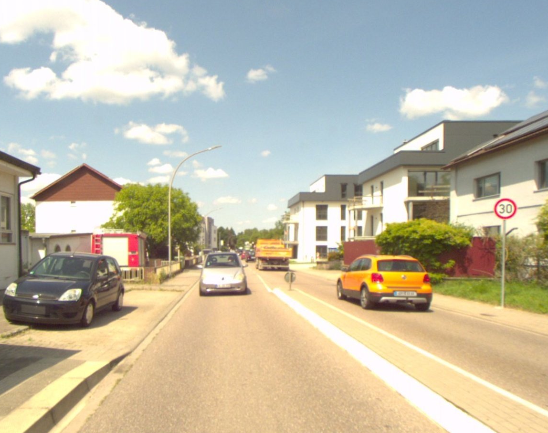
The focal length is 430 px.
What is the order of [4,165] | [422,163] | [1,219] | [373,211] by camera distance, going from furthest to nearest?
[373,211] > [422,163] > [1,219] > [4,165]

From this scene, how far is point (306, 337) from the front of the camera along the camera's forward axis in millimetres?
8139

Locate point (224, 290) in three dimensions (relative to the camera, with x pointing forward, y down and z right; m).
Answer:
(15.67, 2.73, -1.91)

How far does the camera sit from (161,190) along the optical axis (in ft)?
121

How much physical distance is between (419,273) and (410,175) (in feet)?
131

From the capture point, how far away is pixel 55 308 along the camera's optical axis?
7.46 metres

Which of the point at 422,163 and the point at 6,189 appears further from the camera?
the point at 422,163

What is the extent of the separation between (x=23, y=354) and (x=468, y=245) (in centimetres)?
1546

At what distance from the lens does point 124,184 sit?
37604 mm

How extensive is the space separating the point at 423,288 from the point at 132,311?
740cm

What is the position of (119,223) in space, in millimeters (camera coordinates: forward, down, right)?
(35823, 587, -13361)

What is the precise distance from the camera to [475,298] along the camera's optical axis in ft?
47.0

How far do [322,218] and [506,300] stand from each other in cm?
6118

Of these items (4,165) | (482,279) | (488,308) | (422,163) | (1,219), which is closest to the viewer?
(488,308)

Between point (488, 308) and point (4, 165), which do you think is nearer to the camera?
point (488, 308)

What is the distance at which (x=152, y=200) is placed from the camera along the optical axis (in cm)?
3571

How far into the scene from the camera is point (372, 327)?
9551 millimetres

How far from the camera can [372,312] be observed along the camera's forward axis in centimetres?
1112

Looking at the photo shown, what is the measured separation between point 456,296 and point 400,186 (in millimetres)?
30985

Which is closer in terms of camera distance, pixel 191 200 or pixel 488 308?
pixel 488 308

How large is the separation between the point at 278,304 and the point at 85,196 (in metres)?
31.9

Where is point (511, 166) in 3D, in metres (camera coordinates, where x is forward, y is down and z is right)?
(26.01, -2.53, 12.60)

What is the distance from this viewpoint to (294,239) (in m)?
75.4
